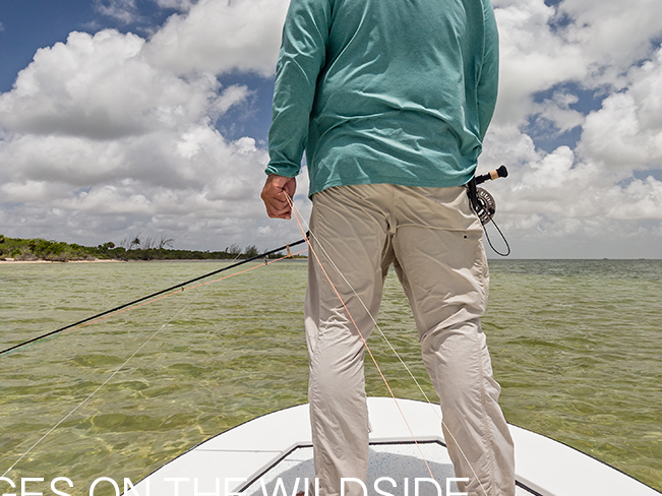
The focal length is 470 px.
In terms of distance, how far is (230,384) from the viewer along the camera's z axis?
4.54 metres

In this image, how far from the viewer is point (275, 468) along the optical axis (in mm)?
2067

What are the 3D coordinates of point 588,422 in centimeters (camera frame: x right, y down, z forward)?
(190, 127, 349)

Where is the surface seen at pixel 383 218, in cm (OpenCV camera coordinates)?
(18, -11, 158)

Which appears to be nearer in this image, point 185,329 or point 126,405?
point 126,405

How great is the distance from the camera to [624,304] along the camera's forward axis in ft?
40.7

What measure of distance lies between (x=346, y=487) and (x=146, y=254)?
7608 centimetres

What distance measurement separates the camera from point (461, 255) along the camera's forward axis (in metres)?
1.59

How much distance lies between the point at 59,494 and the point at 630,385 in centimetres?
455

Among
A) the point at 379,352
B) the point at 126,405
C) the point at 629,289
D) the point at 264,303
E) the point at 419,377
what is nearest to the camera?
the point at 126,405

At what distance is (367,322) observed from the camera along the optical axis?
164 centimetres

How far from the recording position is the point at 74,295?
14.1 metres

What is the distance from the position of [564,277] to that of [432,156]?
32.3 meters

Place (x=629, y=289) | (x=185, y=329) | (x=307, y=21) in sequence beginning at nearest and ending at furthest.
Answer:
(x=307, y=21) → (x=185, y=329) → (x=629, y=289)

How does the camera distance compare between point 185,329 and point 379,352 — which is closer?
point 379,352

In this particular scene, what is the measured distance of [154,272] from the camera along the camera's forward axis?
106 ft

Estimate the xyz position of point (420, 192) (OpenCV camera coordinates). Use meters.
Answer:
(0.30, -0.19, 1.53)

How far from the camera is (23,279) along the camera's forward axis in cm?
2327

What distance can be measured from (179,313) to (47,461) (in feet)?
22.4

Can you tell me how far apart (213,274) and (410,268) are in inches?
51.7

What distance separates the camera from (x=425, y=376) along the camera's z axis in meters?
5.01

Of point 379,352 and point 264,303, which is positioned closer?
point 379,352

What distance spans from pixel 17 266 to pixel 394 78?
4965cm
